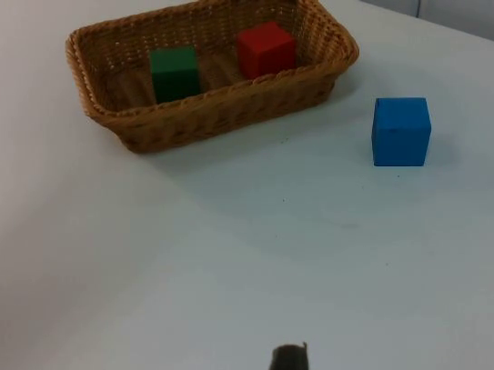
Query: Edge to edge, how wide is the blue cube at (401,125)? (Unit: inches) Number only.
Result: 2.1
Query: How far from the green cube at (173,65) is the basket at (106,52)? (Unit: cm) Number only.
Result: 11.9
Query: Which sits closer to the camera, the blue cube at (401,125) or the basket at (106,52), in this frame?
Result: blue cube
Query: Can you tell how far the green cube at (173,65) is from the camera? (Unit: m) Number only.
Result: 0.581
